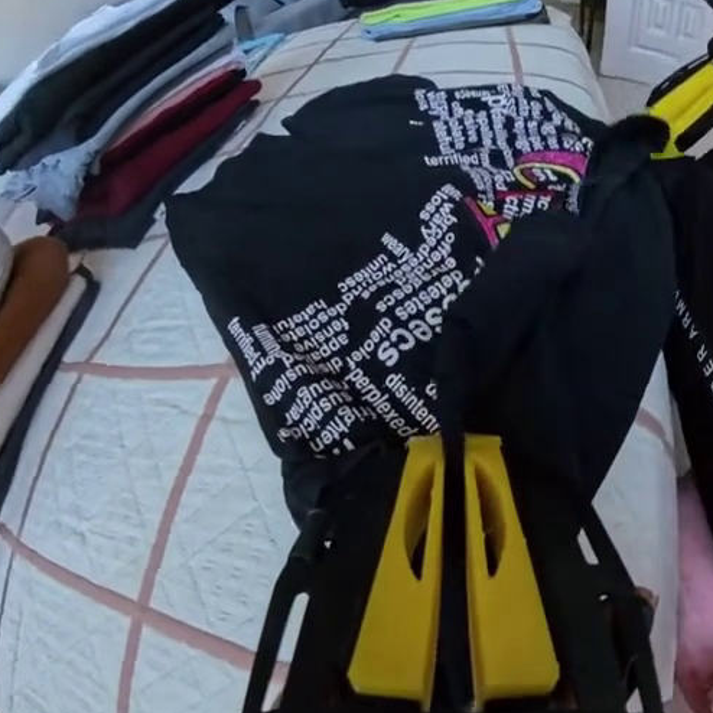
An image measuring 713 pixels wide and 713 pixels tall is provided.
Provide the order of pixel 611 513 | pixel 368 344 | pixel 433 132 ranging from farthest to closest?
pixel 433 132, pixel 368 344, pixel 611 513

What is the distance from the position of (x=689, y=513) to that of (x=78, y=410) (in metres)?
0.80

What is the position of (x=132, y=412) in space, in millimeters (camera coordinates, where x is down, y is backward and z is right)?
(48, -406, -242)

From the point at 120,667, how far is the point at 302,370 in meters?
0.31

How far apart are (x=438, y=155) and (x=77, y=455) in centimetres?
53.7

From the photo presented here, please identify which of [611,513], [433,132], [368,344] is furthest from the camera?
[433,132]

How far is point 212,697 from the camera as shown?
0.22 metres

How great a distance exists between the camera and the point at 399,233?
0.40 m

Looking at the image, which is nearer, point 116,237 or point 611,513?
point 611,513

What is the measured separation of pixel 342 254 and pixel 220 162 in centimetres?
43.1

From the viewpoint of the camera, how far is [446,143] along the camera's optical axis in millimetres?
475

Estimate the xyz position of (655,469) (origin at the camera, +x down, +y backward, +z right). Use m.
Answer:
(0.079, -0.247, 0.229)

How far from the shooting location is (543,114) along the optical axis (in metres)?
0.45

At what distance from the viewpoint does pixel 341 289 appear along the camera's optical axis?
38.7 centimetres

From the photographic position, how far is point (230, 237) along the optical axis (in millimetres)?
480

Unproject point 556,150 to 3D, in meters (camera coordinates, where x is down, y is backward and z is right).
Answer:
(-0.257, -0.423, 0.222)

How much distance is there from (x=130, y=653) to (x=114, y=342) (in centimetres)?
35.8

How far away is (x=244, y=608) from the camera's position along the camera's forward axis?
0.26 m

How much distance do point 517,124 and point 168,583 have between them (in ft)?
2.03

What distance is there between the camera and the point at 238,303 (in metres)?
0.40

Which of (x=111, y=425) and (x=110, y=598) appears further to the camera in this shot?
(x=111, y=425)

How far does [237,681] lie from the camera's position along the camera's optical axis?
225 millimetres

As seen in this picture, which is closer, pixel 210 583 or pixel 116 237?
pixel 210 583
